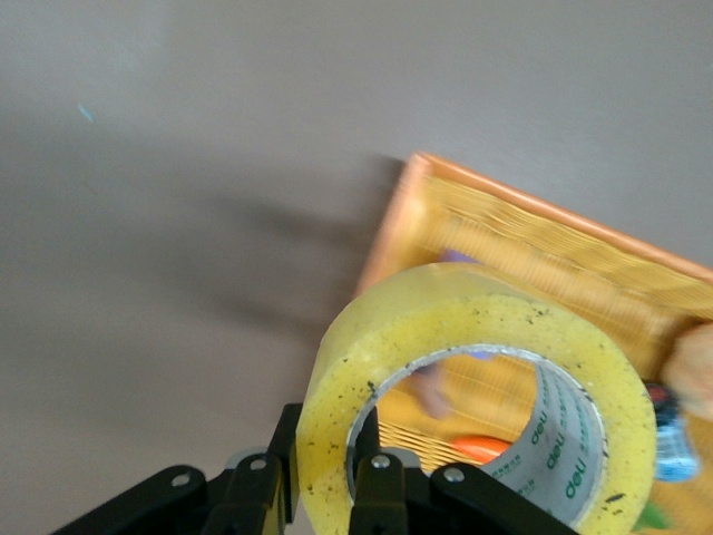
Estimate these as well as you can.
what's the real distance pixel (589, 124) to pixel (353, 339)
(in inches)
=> Looks like 14 inches.
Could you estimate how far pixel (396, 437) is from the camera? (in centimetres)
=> I'd say 42 centimetres.
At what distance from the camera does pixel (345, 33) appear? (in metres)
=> It's about 0.36 metres away.
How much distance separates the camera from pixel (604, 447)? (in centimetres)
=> Approximately 13 centimetres.
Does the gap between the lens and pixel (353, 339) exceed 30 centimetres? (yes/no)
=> No.
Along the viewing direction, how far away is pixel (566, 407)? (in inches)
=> Looks like 6 inches.
